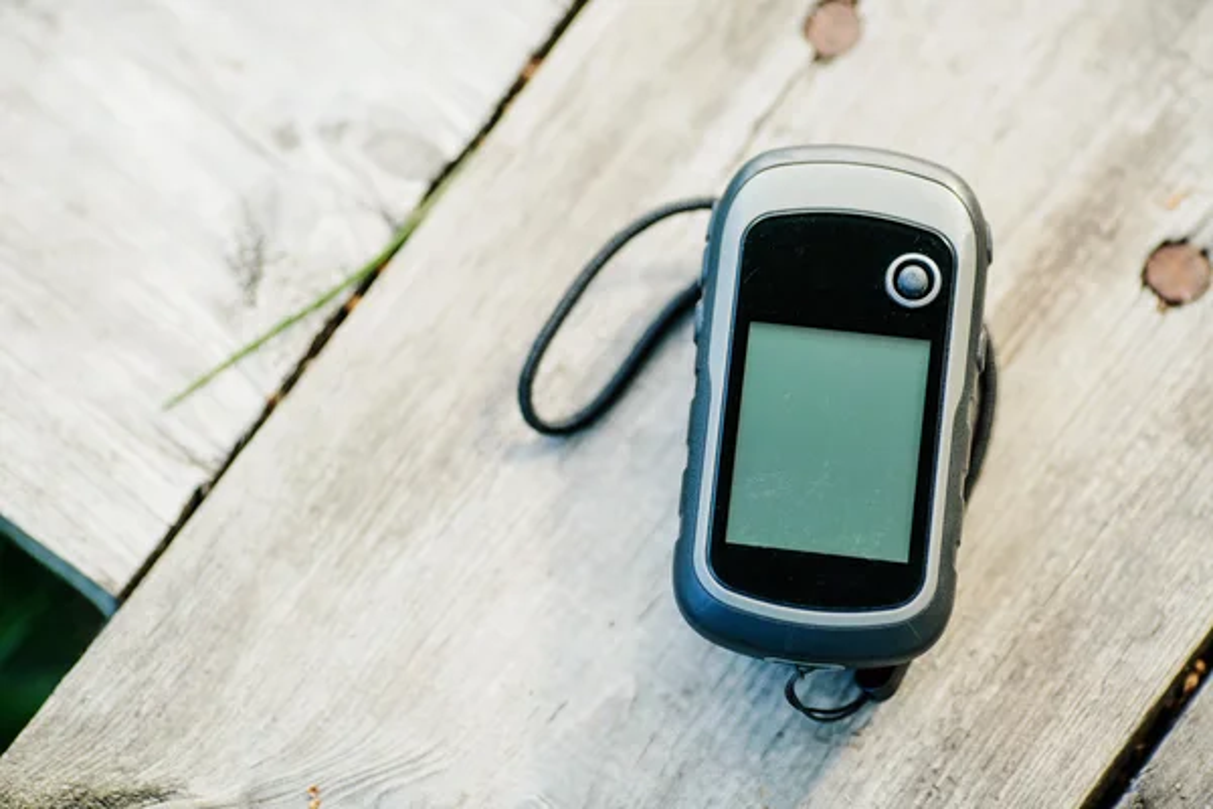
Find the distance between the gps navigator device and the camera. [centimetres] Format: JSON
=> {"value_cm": 34.6}
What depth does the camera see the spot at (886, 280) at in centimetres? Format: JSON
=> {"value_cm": 34.6}
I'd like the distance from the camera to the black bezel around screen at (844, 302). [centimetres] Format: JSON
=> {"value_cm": 34.7}
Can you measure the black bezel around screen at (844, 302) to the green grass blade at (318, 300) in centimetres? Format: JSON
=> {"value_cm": 11.8}
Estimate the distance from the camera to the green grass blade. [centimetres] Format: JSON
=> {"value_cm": 39.1}
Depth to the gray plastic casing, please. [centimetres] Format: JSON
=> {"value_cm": 34.3}
